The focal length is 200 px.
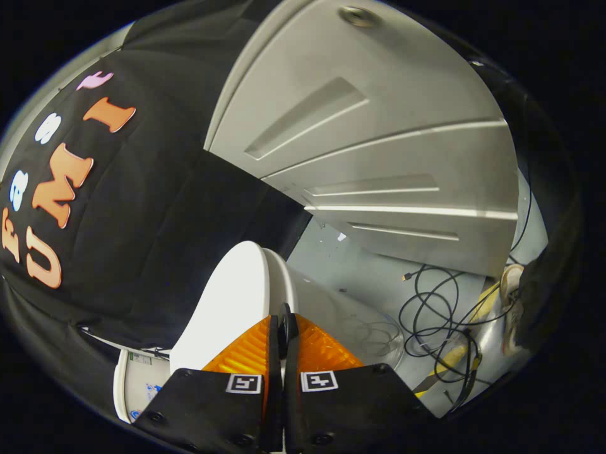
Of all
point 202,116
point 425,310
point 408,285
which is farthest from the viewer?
point 202,116

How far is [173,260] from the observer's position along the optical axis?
875mm

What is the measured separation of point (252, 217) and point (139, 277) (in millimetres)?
743

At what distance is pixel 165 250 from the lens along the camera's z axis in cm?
83.9

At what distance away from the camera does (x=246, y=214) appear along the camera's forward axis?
1.049 metres

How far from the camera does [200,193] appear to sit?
35.19 inches

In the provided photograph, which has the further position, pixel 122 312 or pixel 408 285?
pixel 122 312

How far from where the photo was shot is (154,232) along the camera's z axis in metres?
0.794

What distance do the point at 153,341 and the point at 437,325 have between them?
1.509m

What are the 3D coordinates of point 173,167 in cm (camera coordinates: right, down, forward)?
(-61.0, -33.6, 79.2)

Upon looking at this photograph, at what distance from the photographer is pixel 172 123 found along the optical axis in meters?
0.724

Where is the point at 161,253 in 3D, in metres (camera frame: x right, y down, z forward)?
(-0.705, 0.154, 0.830)

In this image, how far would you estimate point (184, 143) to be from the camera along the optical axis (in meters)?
0.789

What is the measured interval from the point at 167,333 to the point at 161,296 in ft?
1.164

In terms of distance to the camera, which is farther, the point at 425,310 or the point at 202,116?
the point at 202,116

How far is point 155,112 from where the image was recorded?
65.0 centimetres

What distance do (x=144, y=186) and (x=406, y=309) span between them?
3.820 feet
